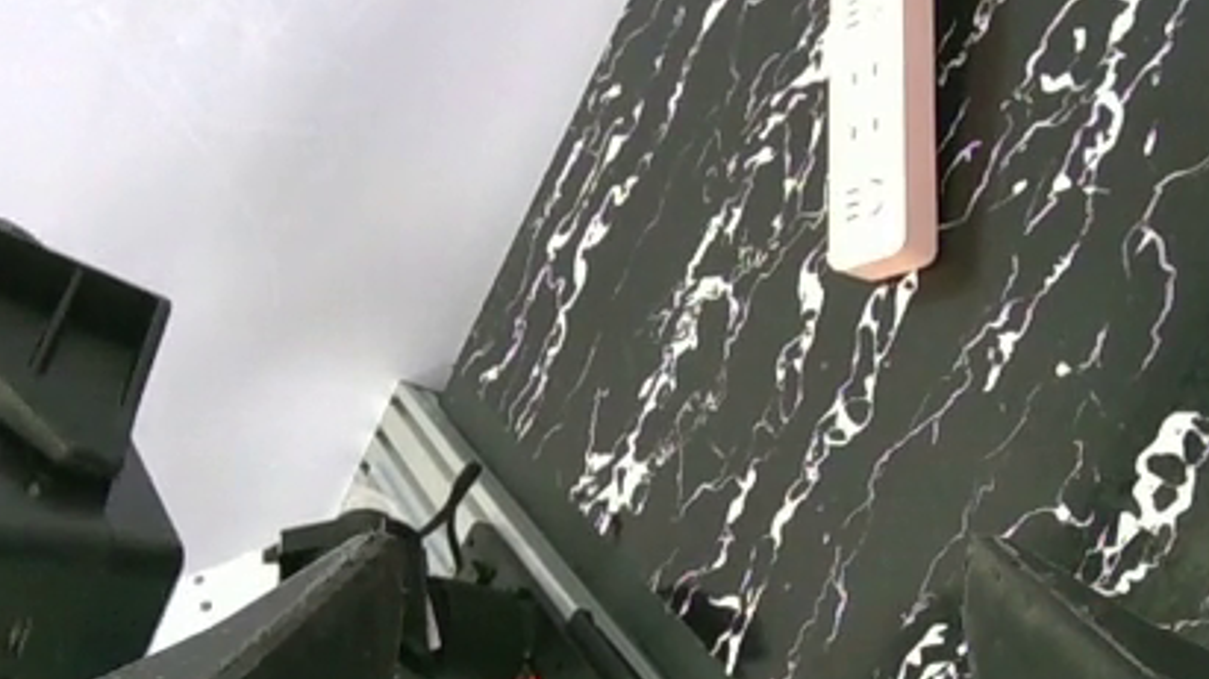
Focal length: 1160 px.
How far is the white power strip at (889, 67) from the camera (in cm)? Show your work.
Actual span ≈ 5.0 cm
Opposite edges: (828, 67), (933, 67)
Span in the image = 933 − 828 = 105 px
Distance = focal length × actual span ÷ span in the image = 1160 × 5.0 ÷ 105 = 55.2 cm
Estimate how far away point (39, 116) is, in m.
0.713
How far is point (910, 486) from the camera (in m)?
0.493
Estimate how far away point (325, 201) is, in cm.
82.4
